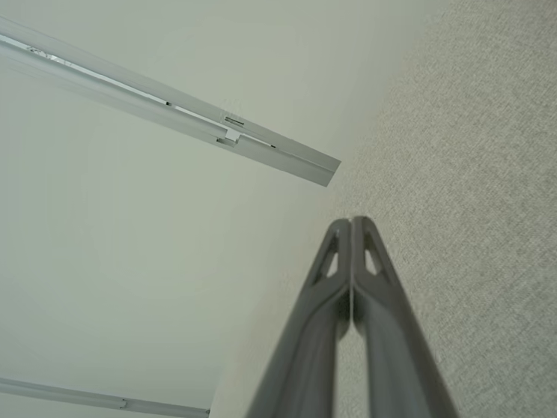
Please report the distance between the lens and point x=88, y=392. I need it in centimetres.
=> Point x=88, y=392 sits about 121.6cm away.
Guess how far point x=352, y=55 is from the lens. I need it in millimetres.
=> Looks like 656mm.
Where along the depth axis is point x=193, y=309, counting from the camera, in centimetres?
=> Estimated at 103.9cm.
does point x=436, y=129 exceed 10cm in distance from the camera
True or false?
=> true
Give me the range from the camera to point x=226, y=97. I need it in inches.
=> That's 27.9in.
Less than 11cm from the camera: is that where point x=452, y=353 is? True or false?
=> false
